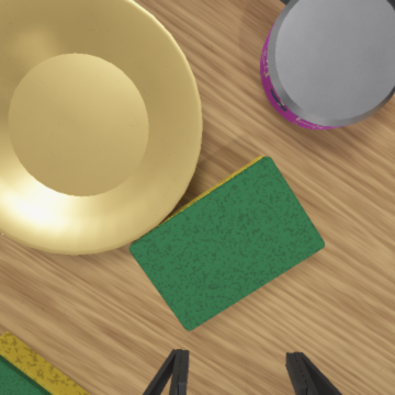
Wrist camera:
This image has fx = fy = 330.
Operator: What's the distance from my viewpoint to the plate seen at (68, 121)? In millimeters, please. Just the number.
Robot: 232
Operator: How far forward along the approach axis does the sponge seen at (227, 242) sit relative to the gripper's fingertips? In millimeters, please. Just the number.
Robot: 113
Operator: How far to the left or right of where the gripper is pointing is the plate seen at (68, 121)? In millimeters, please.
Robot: 108 to the left
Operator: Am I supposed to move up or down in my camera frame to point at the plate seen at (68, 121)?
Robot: up
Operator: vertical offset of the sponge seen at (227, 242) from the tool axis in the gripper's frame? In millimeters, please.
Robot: 8 up
